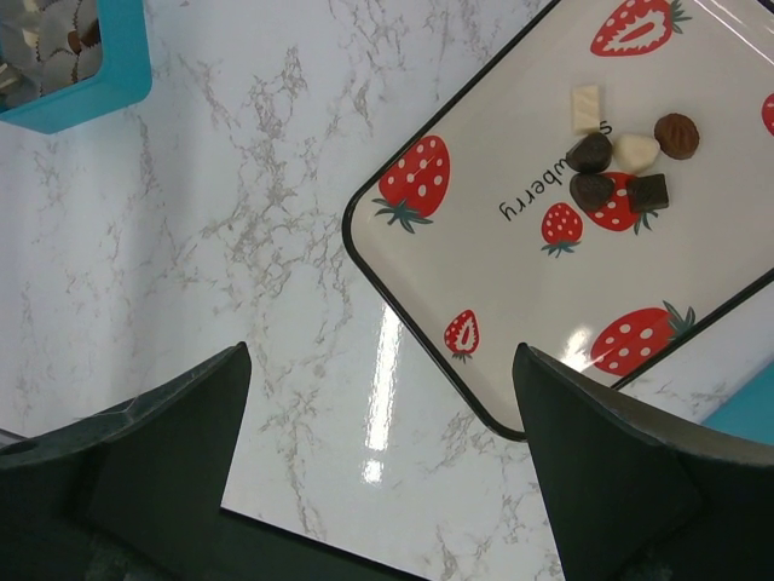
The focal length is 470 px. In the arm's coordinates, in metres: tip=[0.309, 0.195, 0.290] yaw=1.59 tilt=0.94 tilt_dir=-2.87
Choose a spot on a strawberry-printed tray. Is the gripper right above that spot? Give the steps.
Strawberry-printed tray: at (468, 230)
Going straight down, the gripper lands at: (486, 323)
Error right in the picture: about -0.013 m
Error up in the picture: about 0.080 m
Picture right, in the arm's axes = (cos(yaw), sin(yaw)) = (cos(1.59), sin(1.59)) = (-0.019, 1.000)
Picture up, in the arm's axes = (-sin(yaw), cos(yaw)) = (-1.000, -0.019)
Move = error right * picture right + error up * picture up = -0.013 * (-0.019, 1.000) + 0.080 * (-1.000, -0.019) = (-0.080, -0.015) m
New position = tip + move = (0.309, 0.195) + (-0.080, -0.015) = (0.229, 0.180) m
Length of the move = sqrt((-0.080)^2 + (-0.015)^2) = 0.081 m
Lined up (within 0.02 m)? 0.081 >= 0.02, so no
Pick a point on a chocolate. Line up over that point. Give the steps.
Chocolate: at (675, 132)
Going straight down, the gripper lands at: (486, 323)
Error right in the picture: about 0.144 m
Error up in the picture: about 0.142 m
Picture right, in the arm's axes = (cos(yaw), sin(yaw)) = (cos(1.59), sin(1.59)) = (-0.019, 1.000)
Picture up, in the arm's axes = (-sin(yaw), cos(yaw)) = (-1.000, -0.019)
Move = error right * picture right + error up * picture up = 0.144 * (-0.019, 1.000) + 0.142 * (-1.000, -0.019) = (-0.145, 0.141) m
New position = tip + move = (0.309, 0.195) + (-0.145, 0.141) = (0.164, 0.336) m
Length of the move = sqrt((-0.145)^2 + 0.141^2) = 0.202 m
Lined up to begin with (within 0.02 m)? 0.202 >= 0.02, so no
